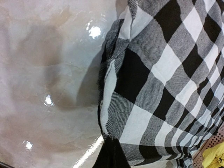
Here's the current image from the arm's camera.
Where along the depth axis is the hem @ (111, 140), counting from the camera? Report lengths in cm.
8.7 cm.
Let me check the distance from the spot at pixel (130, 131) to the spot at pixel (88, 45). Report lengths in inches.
4.2 in.
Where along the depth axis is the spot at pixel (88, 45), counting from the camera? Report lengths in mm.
104 mm.
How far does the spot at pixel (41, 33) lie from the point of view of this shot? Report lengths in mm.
86 mm.
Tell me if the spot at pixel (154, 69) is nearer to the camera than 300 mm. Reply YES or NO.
YES.
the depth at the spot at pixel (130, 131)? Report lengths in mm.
134 mm.
